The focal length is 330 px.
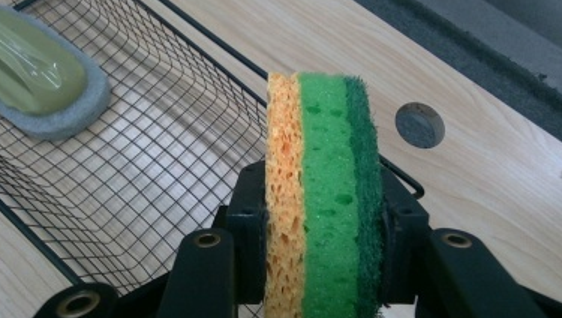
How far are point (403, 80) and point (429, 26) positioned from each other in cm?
95.9

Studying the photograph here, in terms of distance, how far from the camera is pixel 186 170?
0.268 meters

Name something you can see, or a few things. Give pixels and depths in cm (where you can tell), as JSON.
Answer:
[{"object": "wire basket", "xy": [155, 167]}, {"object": "sponge", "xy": [324, 212], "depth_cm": 7.8}]

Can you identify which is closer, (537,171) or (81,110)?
(81,110)

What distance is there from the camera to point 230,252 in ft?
0.224

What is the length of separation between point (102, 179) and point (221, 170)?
3.67 inches

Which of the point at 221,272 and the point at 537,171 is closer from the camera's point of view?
the point at 221,272

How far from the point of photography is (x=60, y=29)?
0.304m

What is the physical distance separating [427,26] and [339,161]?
1232 mm

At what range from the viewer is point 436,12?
1135 mm

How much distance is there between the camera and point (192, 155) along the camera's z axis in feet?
0.897

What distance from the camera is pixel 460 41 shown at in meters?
1.109

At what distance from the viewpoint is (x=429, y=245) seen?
0.071m

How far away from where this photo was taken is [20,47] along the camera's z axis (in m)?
0.236

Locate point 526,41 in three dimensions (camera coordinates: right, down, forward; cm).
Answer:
(86.3, -41.3, 113.2)

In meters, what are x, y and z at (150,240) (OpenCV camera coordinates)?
(-0.099, 0.062, 0.245)

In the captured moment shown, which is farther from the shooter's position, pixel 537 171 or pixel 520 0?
pixel 520 0

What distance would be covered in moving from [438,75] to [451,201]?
0.133 meters
